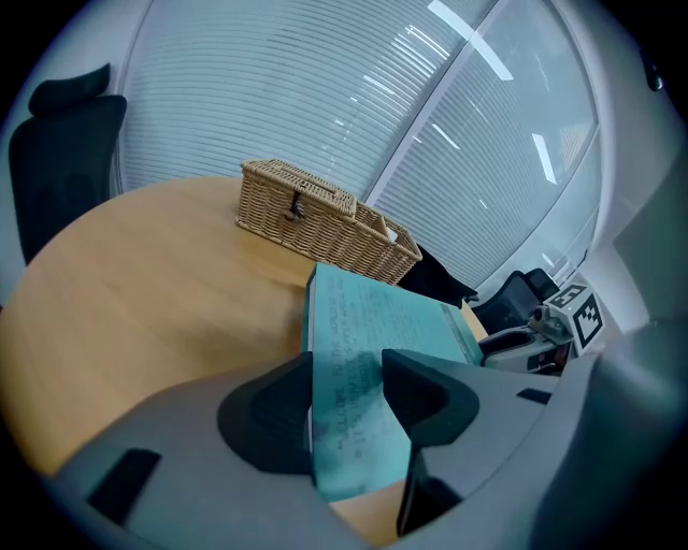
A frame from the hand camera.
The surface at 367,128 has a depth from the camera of 390 mm.
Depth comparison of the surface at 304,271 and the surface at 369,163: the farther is the surface at 369,163.
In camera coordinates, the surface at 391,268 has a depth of 260 mm.
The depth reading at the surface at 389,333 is 118 mm.
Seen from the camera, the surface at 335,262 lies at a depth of 260 mm.
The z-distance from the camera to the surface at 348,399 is 81 mm.
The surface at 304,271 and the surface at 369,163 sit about 453 mm from each other.
